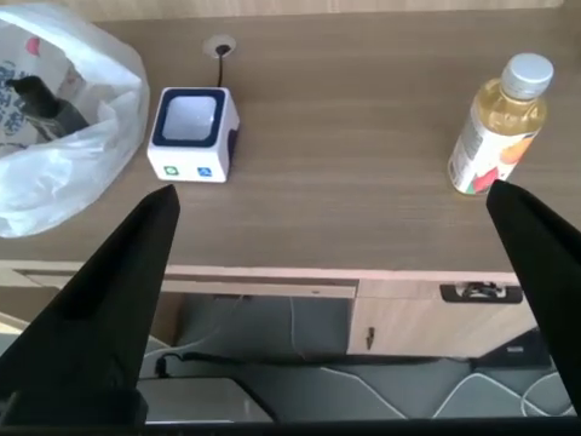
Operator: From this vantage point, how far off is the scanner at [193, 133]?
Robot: The distance from the camera to the scanner at [193, 133] is 50.5 cm.
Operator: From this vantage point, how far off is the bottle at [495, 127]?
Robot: The distance from the camera to the bottle at [495, 127] is 38.5 cm.
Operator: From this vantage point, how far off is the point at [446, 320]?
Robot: The distance from the camera to the point at [446, 320] is 69.4 cm.
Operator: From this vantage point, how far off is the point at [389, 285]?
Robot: The distance from the camera to the point at [389, 285] is 54.3 cm.
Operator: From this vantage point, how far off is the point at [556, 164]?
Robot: The distance from the camera to the point at [556, 164] is 51.2 cm.
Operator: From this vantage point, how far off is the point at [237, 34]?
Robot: The distance from the camera to the point at [237, 34] is 68.3 cm.
